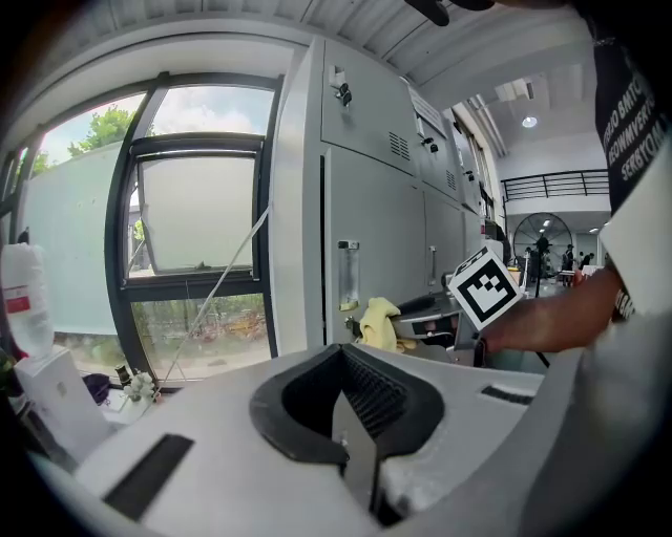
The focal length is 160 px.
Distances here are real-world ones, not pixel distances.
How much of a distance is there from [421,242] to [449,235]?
0.184 metres

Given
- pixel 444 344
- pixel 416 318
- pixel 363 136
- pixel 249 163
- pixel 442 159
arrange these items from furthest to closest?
1. pixel 249 163
2. pixel 442 159
3. pixel 363 136
4. pixel 444 344
5. pixel 416 318

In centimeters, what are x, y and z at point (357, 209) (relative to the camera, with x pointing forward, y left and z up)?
(25.9, -3.4, 9.7)

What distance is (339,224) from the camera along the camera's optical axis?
0.782 ft

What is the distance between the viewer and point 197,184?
72.6cm

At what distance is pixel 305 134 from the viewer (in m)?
0.218

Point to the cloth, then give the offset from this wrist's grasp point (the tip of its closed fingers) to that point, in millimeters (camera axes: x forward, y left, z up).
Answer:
(379,321), offset (103, -51, -25)

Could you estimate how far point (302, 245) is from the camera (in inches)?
9.05

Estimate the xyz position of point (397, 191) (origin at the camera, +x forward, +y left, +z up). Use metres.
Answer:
(0.317, -0.131, 0.165)

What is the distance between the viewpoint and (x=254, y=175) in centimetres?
81.9

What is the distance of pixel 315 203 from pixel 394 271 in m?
0.202

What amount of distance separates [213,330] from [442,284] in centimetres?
147.8

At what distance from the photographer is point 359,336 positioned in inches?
9.35

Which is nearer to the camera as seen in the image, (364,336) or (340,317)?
(364,336)

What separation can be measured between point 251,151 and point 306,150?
928 millimetres

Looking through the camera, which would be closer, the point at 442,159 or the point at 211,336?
the point at 442,159

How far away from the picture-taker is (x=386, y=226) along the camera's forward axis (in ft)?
0.982

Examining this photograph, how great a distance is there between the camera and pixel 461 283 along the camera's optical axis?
149mm
